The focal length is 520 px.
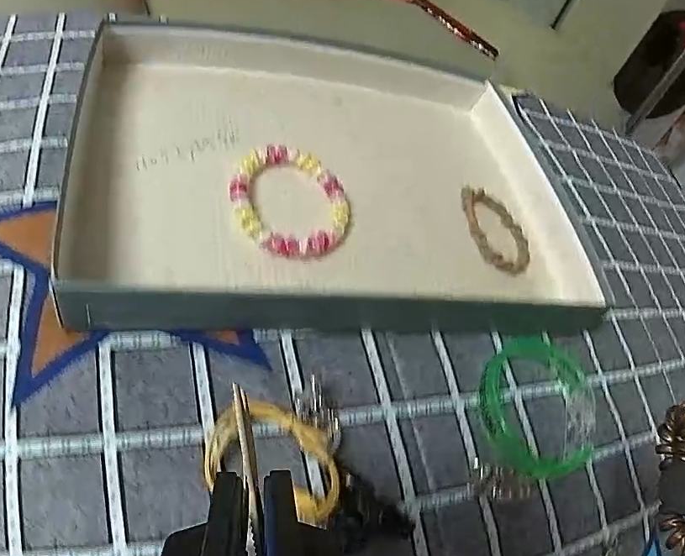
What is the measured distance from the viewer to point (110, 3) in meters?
0.48

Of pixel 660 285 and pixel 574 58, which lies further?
pixel 574 58

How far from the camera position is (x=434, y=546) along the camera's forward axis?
19.3cm

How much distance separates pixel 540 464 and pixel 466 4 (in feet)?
2.78

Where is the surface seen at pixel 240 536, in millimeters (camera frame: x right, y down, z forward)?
(-18, 49, 88)

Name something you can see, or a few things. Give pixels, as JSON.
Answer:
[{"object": "thin gold-coloured hairpin", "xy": [245, 442]}, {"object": "braided tan band", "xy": [495, 228]}, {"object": "pink-and-yellow beaded bracelet", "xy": [290, 201]}]

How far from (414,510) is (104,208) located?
19.6cm

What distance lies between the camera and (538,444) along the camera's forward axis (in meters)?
0.24

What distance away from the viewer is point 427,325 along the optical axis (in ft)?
0.81

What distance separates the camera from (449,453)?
0.22 m

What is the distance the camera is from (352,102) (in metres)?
0.35

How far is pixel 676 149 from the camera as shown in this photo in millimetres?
1845

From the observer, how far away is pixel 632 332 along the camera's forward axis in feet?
1.07

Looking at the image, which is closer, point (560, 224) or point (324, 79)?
point (560, 224)

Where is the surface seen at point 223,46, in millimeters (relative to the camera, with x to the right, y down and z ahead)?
(-72, -157, 316)

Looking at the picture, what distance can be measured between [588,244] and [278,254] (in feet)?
0.63

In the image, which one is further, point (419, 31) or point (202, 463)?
point (419, 31)

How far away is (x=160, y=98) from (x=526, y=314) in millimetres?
240
